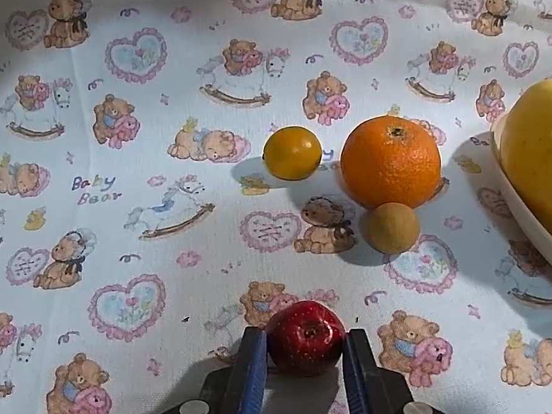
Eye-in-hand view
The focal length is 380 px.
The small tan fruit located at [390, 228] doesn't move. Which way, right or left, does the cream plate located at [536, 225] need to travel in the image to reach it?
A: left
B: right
A
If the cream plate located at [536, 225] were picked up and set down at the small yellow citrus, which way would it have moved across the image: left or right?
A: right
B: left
B
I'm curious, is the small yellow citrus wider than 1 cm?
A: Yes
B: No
A
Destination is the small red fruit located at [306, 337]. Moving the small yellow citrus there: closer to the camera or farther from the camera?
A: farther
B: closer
B
